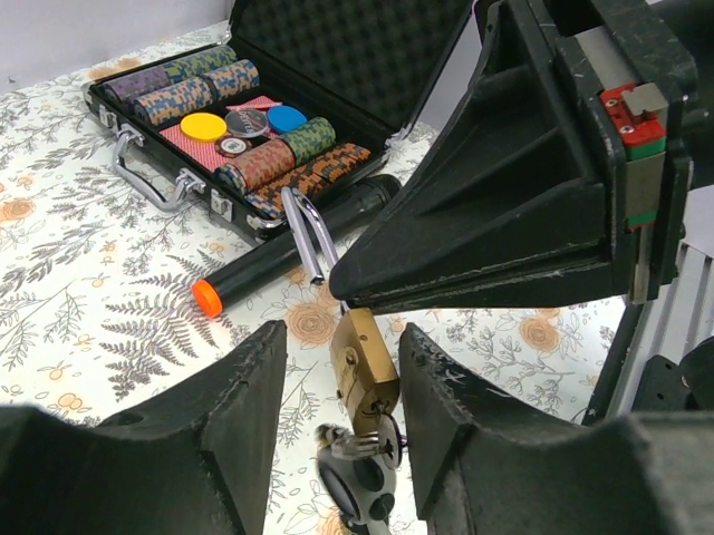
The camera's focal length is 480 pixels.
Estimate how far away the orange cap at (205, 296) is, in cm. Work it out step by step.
True span: about 3.2 cm
Edges: (198, 281), (216, 315)
Span in the image = sqrt((216 - 198)^2 + (315 - 281)^2) = 38 px
Distance from the camera = focal length * true span / span in the image = 480 * 3.2 / 38 = 40.4 cm
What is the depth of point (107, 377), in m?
0.361
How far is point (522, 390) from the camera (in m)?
0.417
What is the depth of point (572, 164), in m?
0.117
